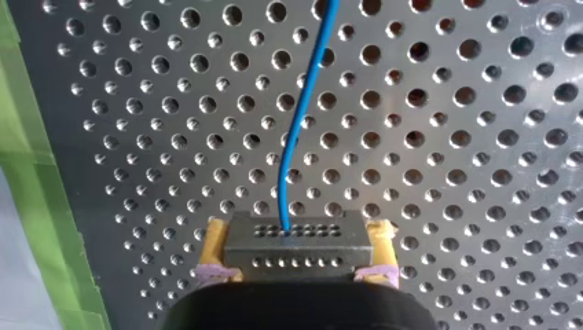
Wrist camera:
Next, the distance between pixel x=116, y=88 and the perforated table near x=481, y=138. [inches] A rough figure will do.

Around 7 inches

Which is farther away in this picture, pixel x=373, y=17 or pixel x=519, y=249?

Pixel x=519, y=249

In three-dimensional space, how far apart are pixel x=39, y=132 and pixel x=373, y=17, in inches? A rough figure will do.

Around 7 inches

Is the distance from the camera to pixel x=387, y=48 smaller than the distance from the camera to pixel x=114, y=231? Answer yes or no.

Yes

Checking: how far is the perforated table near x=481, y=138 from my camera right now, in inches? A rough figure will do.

Around 7 inches

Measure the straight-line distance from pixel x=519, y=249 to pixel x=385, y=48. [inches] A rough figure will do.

Around 5 inches

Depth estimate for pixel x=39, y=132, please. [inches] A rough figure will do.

Around 9 inches

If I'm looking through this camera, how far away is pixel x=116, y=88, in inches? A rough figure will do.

Around 8 inches

